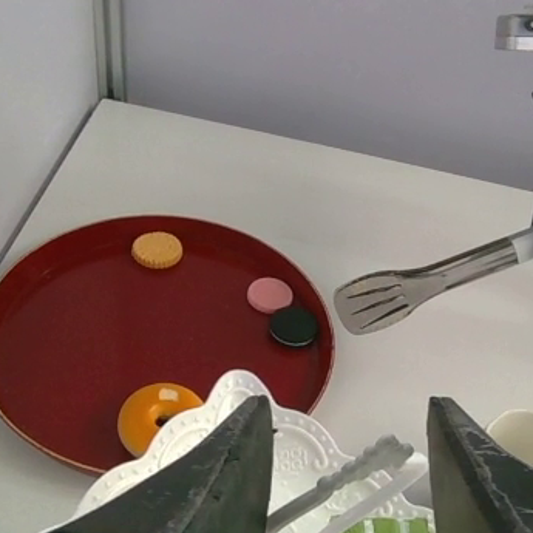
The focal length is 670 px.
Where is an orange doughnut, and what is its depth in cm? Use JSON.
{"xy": [164, 397], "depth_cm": 52.3}
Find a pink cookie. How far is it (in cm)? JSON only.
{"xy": [269, 295], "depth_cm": 66.0}
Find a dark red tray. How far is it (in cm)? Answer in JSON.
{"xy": [96, 326], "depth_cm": 59.5}
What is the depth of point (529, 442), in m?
0.497
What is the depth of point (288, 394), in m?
0.593
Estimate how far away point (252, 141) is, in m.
0.846
